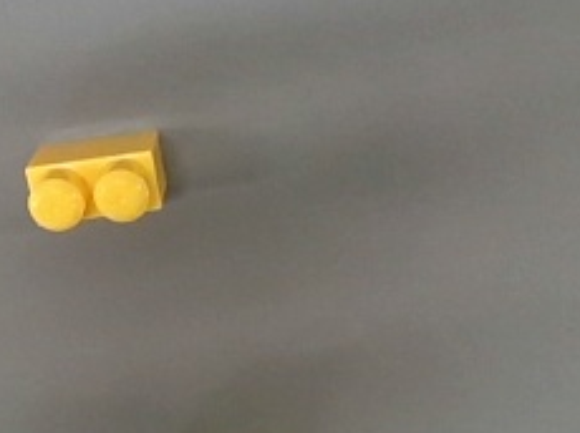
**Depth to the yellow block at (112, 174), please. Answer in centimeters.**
About 46.3 cm.

